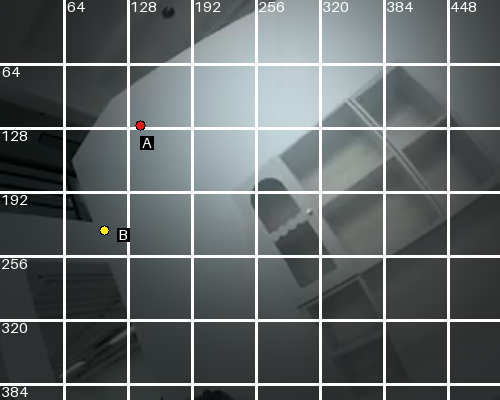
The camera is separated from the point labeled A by 217 centimeters.
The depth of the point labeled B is 218 centimeters.
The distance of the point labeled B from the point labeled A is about 90 centimeters.
